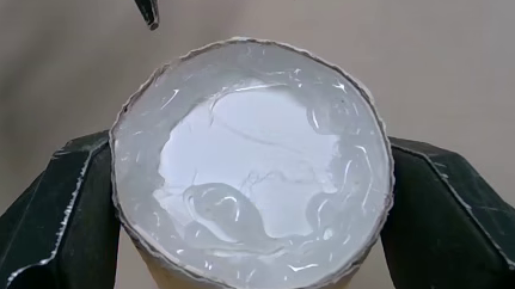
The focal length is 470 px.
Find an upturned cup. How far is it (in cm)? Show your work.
Location: (253, 167)
Edge pixels: (126, 104), (364, 258)
Size in pixels = √((364 − 126)² + (258 − 104)²) = 283 px
Actual size ≈ 5.3 cm
Depth = focal length × actual size ÷ size in pixels = 470 × 5.3 ÷ 283 = 8.8 cm
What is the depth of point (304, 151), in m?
0.09
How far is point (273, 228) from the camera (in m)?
0.08
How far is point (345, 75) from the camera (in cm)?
9.7
